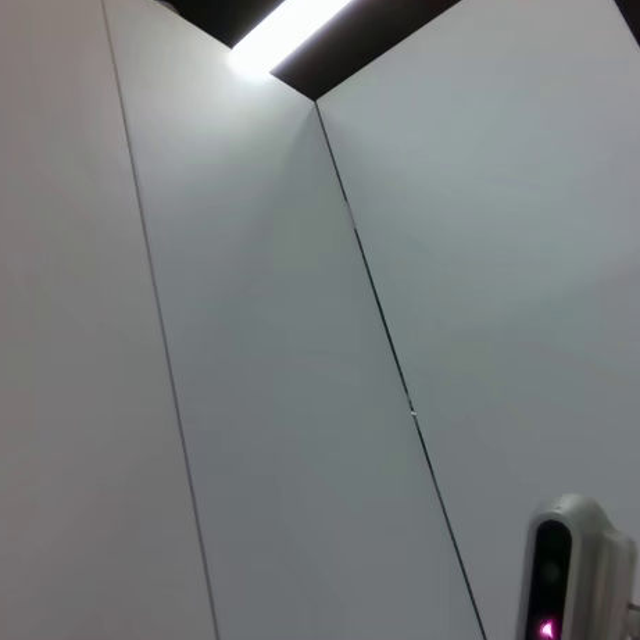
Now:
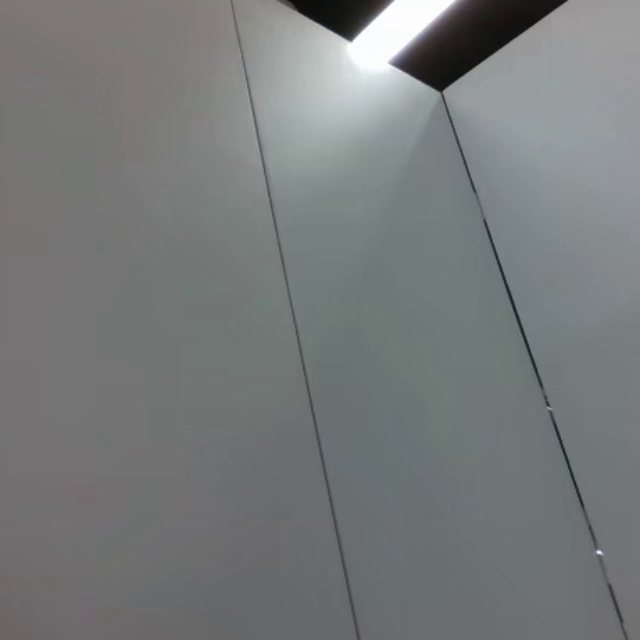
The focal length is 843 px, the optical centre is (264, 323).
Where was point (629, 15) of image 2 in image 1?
[492, 36]
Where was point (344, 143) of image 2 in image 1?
[218, 148]
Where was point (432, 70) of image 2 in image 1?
[312, 80]
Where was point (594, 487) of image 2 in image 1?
[455, 491]
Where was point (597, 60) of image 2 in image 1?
[462, 77]
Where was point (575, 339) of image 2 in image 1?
[438, 347]
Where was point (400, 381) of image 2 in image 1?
[269, 388]
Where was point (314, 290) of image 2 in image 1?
[183, 296]
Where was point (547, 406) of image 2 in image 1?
[411, 410]
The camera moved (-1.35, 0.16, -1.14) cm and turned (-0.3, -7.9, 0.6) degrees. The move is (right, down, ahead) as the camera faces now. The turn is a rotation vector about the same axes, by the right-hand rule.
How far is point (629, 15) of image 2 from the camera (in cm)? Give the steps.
Same point in image 1: (492, 36)
Lens distortion: small
Without the rotation = (492, 36) rotated by (0.3, 7.9, -0.6) degrees = (620, 14)
Shift in x = 620 - 629 = -9 px, too small to triangulate
Depth by eye ≈ 97.2 cm
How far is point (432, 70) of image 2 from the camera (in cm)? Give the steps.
Same point in image 1: (312, 80)
Lens distortion: small
Without the rotation = (312, 80) rotated by (0.3, 7.9, -0.6) degrees = (428, 70)
Shift in x = 428 - 432 = -4 px, too small to triangulate
Depth by eye ≈ 295.8 cm
